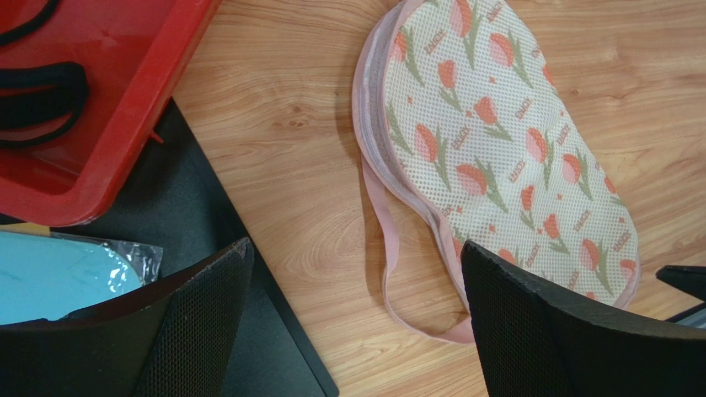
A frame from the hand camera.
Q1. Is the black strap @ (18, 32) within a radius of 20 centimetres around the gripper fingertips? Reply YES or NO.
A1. NO

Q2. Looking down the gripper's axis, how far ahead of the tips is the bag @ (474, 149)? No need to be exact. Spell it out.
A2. fourteen centimetres

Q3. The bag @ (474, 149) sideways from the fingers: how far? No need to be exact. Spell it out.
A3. right by nine centimetres

